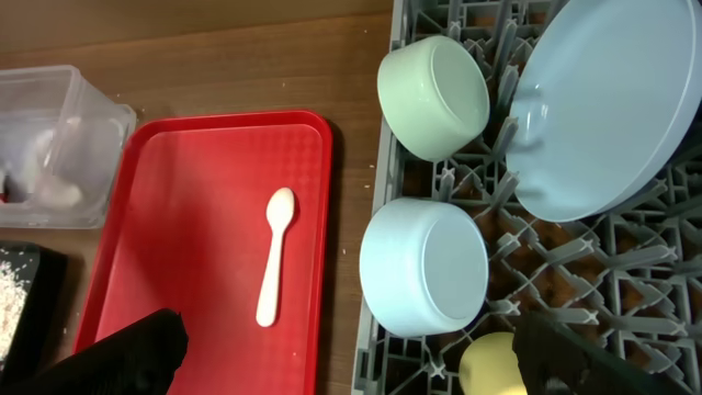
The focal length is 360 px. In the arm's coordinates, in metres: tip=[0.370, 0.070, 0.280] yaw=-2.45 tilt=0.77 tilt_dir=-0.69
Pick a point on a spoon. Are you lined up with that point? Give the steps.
Spoon: at (281, 203)
Going straight down, the gripper lands at: (392, 319)
Offset right in the image ≈ -0.131 m
Offset up in the image ≈ 0.125 m
Image right, in the arm's axes = (cos(yaw), sin(yaw)) = (cos(-2.45), sin(-2.45)) = (-0.770, -0.638)
Image up, in the arm's axes = (-sin(yaw), cos(yaw)) = (0.638, -0.770)
Move = offset right × image right + offset up × image up = -0.131 × (-0.770, -0.638) + 0.125 × (0.638, -0.770) = (0.181, -0.013) m
Goal = tip + move = (0.370, 0.070) + (0.181, -0.013) = (0.551, 0.057) m
Distance to move = √(0.181² + (-0.013)²) = 0.181 m
Lined up (within 0.02 m)? 0.181 ≥ 0.02, so no
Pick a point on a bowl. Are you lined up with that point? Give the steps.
Bowl: at (422, 246)
Going straight down, the gripper lands at: (392, 319)
Offset right in the image ≈ 0.024 m
Offset up in the image ≈ 0.050 m
Image right, in the arm's axes = (cos(yaw), sin(yaw)) = (cos(-2.45), sin(-2.45)) = (-0.770, -0.638)
Image up, in the arm's axes = (-sin(yaw), cos(yaw)) = (0.638, -0.770)
Move = offset right × image right + offset up × image up = 0.024 × (-0.770, -0.638) + 0.050 × (0.638, -0.770) = (0.013, -0.054) m
Goal = tip + move = (0.370, 0.070) + (0.013, -0.054) = (0.383, 0.016) m
Distance to move = √(0.013² + (-0.054)²) = 0.056 m
Lined up (within 0.02 m)? 0.056 ≥ 0.02, so no
